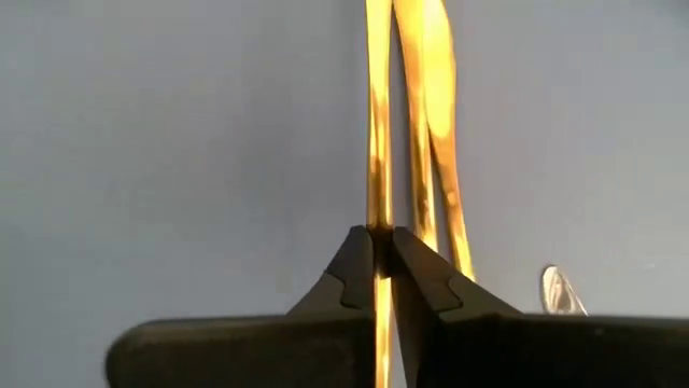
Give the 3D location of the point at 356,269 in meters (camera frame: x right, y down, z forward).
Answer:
(0.003, 0.017, 0.078)

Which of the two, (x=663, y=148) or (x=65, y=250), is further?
(x=663, y=148)

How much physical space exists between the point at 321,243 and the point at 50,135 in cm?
8.7

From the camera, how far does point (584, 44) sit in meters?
0.116

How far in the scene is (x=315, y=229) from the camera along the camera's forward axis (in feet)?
0.395

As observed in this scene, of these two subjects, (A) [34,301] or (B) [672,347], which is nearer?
(B) [672,347]

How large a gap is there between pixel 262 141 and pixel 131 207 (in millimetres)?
46

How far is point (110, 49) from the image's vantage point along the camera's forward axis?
98 mm

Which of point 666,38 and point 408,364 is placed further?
point 666,38

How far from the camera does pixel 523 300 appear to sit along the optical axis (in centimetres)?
14.1

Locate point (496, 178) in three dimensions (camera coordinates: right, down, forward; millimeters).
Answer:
(54, -5, 125)

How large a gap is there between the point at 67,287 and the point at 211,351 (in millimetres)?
110

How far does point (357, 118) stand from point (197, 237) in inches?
2.57

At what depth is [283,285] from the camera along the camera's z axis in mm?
124

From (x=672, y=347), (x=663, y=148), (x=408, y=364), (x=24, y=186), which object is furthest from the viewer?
(x=663, y=148)

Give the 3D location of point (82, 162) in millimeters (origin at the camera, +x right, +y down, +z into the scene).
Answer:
(-78, -9, 104)

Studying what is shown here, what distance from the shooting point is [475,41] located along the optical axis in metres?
0.111

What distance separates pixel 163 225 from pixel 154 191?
0.012m

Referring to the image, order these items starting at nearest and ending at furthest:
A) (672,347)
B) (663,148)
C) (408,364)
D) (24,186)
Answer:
(672,347)
(408,364)
(24,186)
(663,148)

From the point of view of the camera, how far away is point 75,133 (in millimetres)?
102

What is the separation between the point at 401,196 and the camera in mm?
121

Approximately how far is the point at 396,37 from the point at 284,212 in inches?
2.59

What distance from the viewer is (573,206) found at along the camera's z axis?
132 millimetres
